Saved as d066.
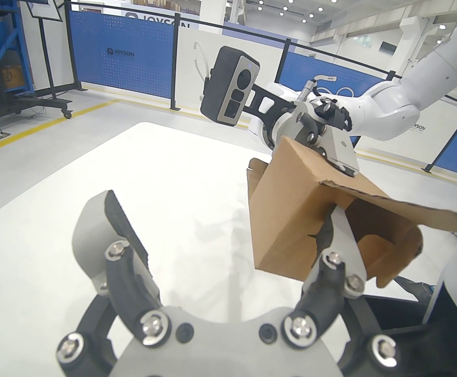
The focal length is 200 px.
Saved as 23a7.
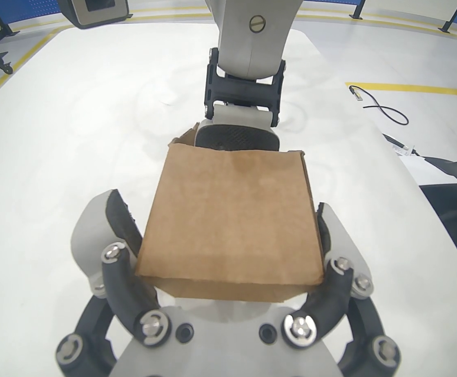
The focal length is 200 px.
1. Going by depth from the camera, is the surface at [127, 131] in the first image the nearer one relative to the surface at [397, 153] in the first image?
Yep.
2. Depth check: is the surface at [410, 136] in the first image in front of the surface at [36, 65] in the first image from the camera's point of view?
Nope.
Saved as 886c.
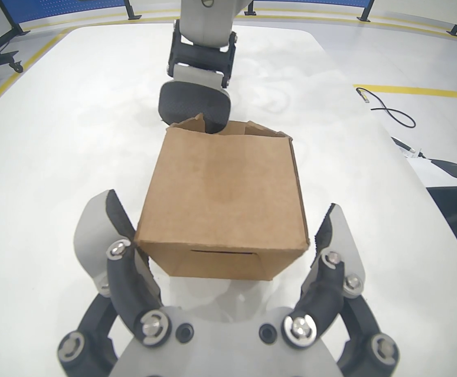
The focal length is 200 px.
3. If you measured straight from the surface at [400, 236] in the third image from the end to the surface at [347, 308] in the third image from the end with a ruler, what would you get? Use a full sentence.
A string stretched from the surface at [400, 236] in the third image from the end to the surface at [347, 308] in the third image from the end would measure 7.1 centimeters.
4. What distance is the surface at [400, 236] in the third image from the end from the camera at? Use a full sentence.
The camera sees the surface at [400, 236] in the third image from the end at a depth of 11.2 centimeters.
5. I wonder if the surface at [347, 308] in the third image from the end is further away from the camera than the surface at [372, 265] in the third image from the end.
Nope.
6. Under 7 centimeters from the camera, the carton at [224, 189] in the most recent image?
Nope.
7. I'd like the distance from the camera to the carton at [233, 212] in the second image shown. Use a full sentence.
The camera is separated from the carton at [233, 212] in the second image shown by 9.3 centimeters.
